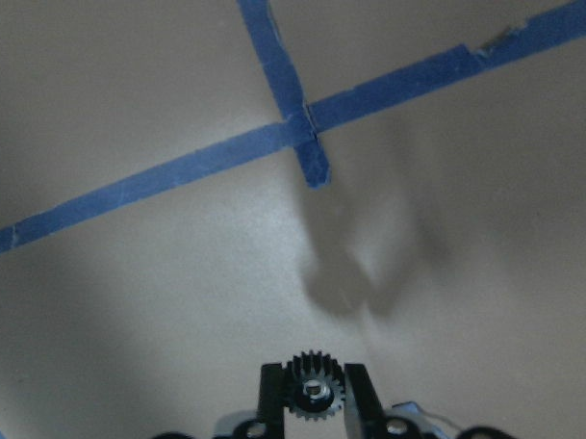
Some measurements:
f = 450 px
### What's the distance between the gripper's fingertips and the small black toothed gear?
1.2 cm

